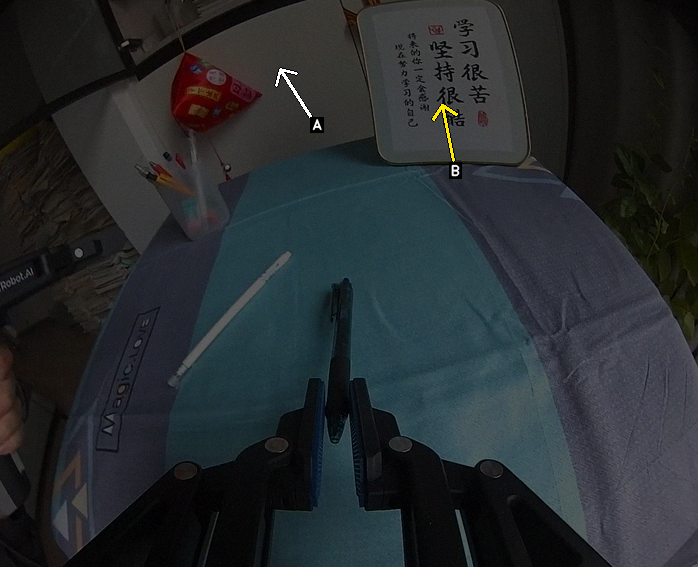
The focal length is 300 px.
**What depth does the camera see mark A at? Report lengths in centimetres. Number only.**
51.7

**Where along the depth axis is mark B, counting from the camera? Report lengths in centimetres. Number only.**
30.2

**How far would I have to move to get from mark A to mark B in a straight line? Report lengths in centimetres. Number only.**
42.1

